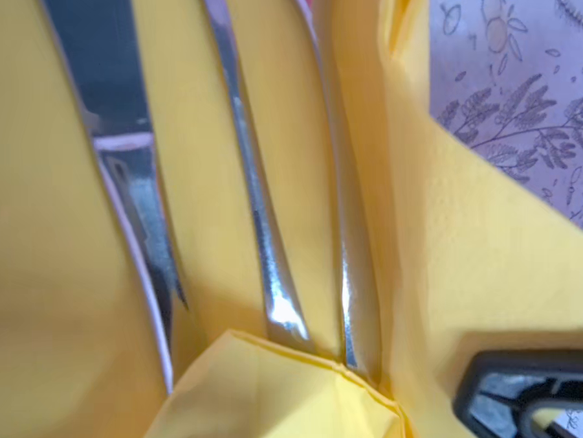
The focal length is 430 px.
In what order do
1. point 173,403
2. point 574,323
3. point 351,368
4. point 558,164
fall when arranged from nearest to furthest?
1. point 574,323
2. point 173,403
3. point 351,368
4. point 558,164

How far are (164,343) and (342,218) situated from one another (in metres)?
0.055

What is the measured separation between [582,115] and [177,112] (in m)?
0.166

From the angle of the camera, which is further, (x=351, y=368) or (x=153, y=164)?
(x=351, y=368)

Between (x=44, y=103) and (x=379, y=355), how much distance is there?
10.4 centimetres

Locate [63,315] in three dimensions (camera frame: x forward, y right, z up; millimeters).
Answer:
(97, -46, -19)

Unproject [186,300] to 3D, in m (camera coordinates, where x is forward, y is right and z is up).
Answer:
(0.108, -0.024, -0.019)

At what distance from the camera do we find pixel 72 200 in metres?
0.096

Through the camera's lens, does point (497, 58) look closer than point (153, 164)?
No

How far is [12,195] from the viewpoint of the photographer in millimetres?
92

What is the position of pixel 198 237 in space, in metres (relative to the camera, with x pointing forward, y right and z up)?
(0.108, -0.021, -0.005)

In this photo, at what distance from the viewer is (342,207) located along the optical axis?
123 millimetres

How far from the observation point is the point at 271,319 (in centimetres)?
11.8

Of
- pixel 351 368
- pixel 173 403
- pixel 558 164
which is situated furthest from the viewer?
pixel 558 164

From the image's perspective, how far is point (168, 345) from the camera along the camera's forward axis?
0.107 m

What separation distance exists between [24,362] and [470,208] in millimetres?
94

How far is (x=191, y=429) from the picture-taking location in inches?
4.04

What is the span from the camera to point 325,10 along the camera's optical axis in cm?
11.5

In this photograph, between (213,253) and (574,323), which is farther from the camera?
(213,253)

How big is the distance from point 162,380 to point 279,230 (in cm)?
4.4

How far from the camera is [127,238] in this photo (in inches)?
3.97

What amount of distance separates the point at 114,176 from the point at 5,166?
17mm

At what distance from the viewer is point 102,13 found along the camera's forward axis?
9.6 centimetres
